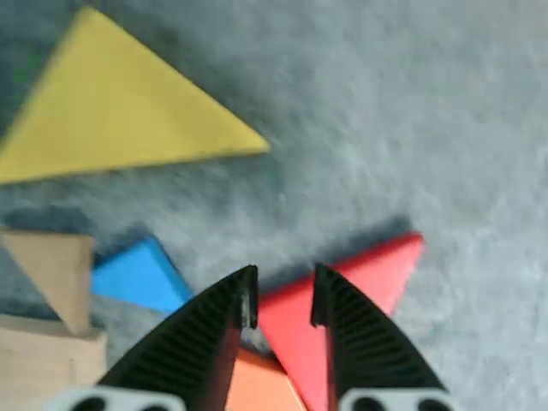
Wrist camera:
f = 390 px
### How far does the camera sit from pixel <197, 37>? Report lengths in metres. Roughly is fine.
It's roughly 0.13 m from the lens.

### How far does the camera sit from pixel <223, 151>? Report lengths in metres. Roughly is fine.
It's roughly 0.13 m from the lens.

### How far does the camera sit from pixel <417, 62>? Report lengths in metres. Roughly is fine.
It's roughly 0.13 m from the lens.

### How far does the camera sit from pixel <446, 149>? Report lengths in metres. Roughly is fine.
It's roughly 0.14 m from the lens.

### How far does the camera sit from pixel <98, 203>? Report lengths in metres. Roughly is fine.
It's roughly 0.14 m from the lens.

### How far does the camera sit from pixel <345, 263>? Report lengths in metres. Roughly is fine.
It's roughly 0.15 m from the lens.

